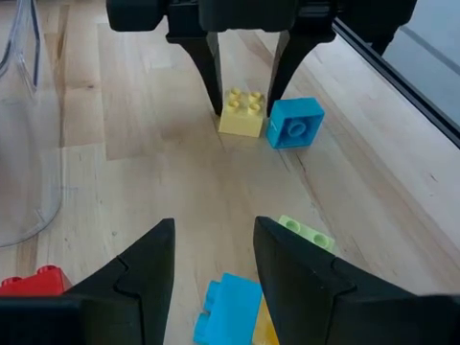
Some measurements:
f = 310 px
- In a left-right mirrored copy of the photo, which side of the red block at (48, 283) is the blue block at (297, 114) on, left or right?
- Left
- If you stood beside the camera facing the same way as the lens, which side is the red block at (48, 283) on, left or right?
- Left
- When rendering a z-buffer whose values increase with distance from the camera, which has the smaller value, the blue block at (297, 114) or the red block at (48, 283)?
- The red block
